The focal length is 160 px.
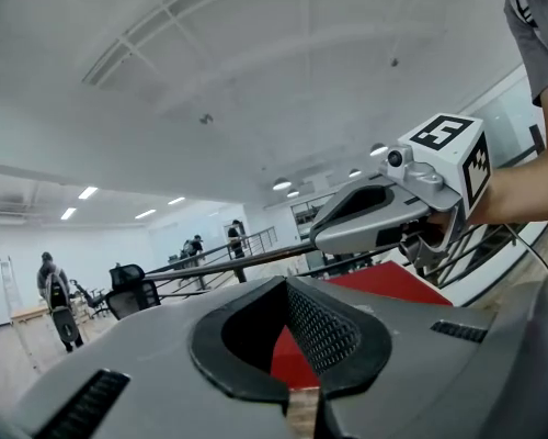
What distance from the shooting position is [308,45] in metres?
1.773

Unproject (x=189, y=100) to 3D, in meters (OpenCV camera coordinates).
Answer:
(-1.574, -2.079, 2.347)

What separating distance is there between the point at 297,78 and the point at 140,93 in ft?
9.298

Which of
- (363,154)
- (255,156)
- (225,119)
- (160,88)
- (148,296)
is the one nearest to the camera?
(148,296)

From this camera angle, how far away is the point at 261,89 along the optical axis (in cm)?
262.8

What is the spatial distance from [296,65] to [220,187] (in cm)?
352.2

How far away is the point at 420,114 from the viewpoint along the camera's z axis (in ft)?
9.966

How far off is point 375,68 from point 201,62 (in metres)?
3.548

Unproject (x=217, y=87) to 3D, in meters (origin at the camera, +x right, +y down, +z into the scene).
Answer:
(-1.037, -2.283, 2.295)

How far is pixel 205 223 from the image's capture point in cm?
674.6

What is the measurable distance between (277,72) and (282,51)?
1.531ft

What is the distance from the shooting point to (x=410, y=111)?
328.4 centimetres

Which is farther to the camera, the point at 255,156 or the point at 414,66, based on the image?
the point at 255,156

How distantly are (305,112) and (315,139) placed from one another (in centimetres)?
152.1

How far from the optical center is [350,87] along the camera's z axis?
9.599ft

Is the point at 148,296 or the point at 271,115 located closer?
the point at 148,296

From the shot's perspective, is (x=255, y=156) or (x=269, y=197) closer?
(x=255, y=156)

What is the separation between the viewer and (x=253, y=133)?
4.051 metres

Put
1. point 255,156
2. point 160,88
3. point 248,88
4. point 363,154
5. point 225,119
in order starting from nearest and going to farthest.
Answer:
1. point 160,88
2. point 248,88
3. point 225,119
4. point 255,156
5. point 363,154

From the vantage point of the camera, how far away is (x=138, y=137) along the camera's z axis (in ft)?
6.672

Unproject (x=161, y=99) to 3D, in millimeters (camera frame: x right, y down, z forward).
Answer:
(-1963, -1957, 2078)

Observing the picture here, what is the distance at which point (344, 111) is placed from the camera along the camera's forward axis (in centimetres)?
387.0

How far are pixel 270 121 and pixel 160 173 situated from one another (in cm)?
282.3
